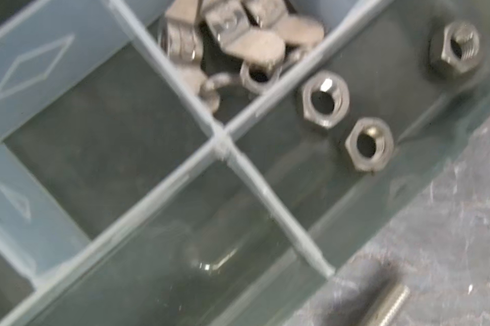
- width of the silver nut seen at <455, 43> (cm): 2.6
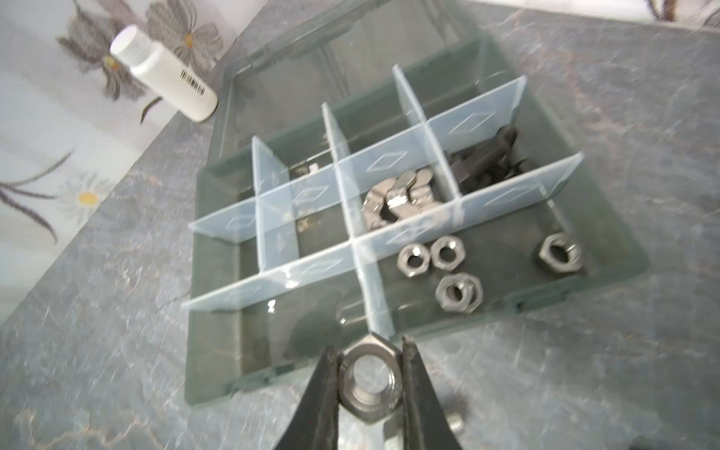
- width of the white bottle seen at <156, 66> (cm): 4.7
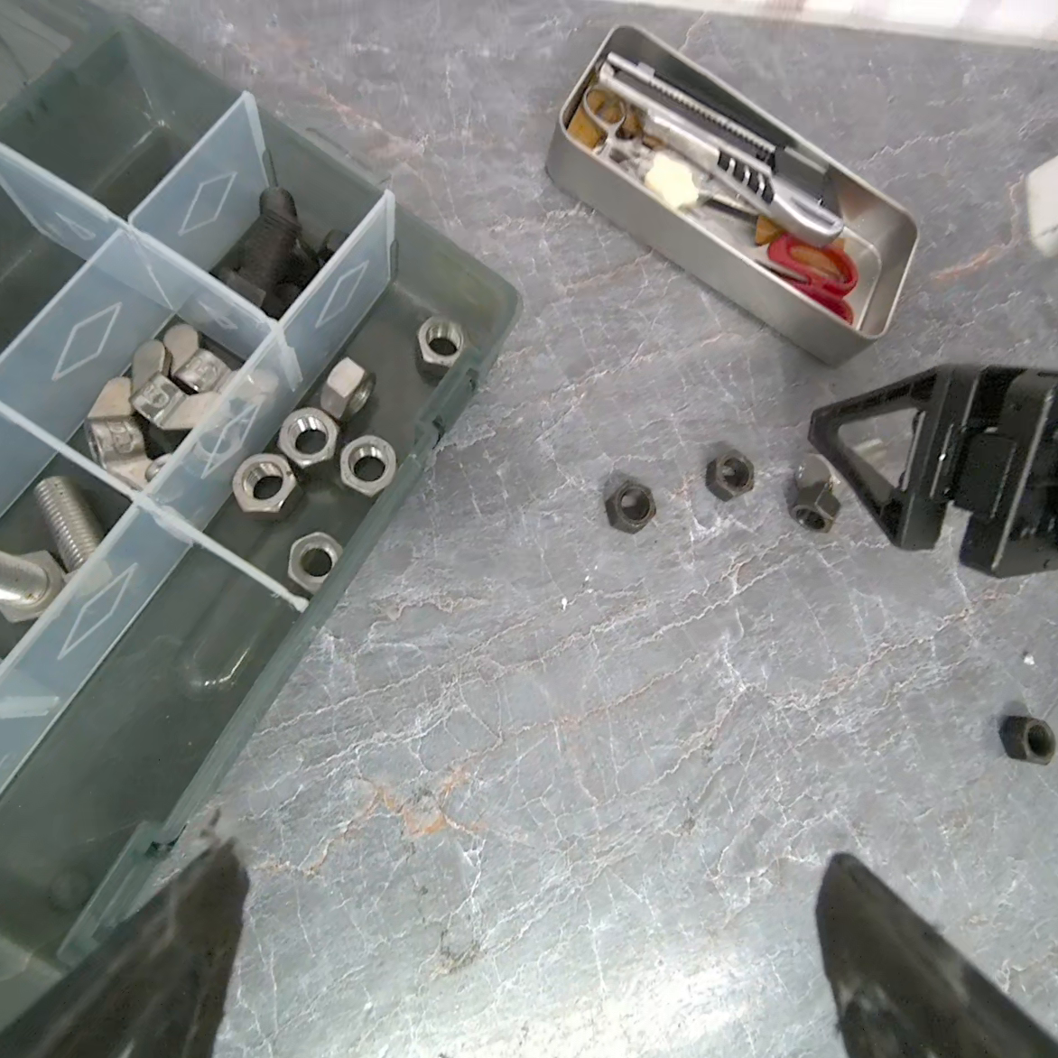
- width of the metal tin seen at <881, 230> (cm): 9.7
